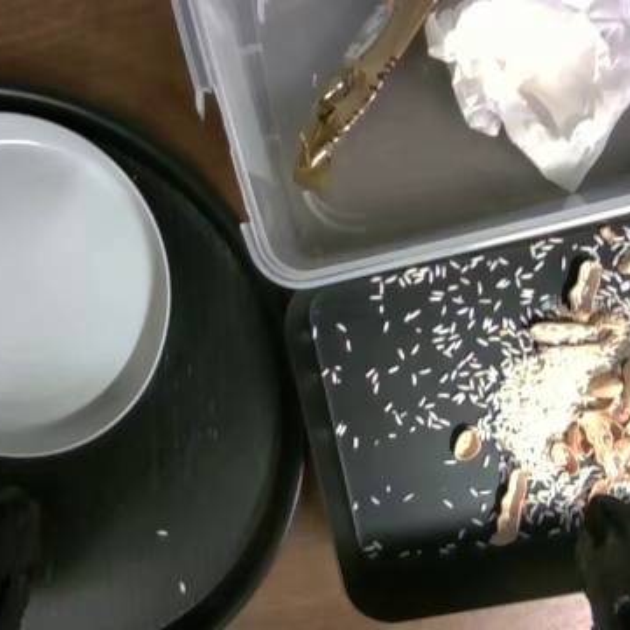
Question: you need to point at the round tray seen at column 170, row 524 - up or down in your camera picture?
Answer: down

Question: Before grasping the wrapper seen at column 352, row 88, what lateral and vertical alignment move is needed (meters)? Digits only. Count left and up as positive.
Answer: -0.02, 0.06

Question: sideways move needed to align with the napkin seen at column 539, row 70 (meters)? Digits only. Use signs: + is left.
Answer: -0.11

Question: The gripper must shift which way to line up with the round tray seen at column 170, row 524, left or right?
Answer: left

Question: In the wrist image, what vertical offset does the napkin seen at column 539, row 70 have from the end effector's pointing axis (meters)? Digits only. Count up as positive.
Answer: 0.07

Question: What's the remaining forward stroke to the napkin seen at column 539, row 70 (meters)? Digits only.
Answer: 0.21

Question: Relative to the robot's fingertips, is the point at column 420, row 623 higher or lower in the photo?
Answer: lower

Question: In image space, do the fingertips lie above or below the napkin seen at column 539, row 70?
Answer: below

